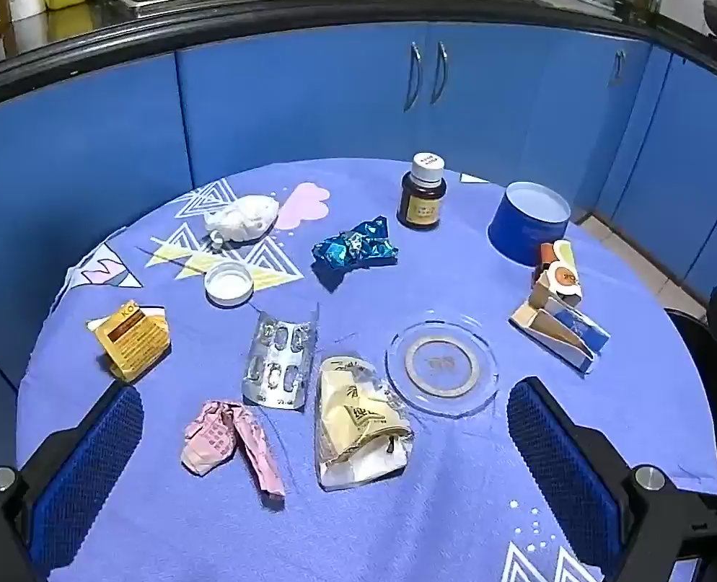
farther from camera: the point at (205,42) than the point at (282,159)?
No
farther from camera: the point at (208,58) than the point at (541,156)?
No
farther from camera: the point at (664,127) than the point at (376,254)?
Yes
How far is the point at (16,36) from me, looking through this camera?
About 15 inches
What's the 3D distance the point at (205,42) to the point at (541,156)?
About 34 inches
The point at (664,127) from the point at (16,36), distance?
About 66 inches
